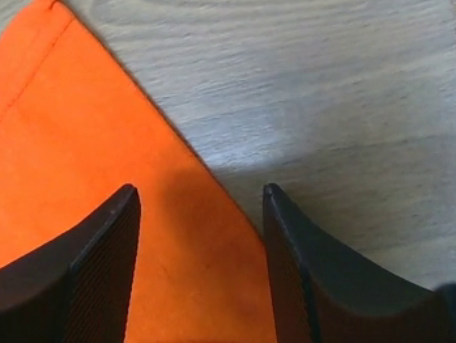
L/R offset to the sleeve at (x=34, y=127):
Left 58 millimetres.
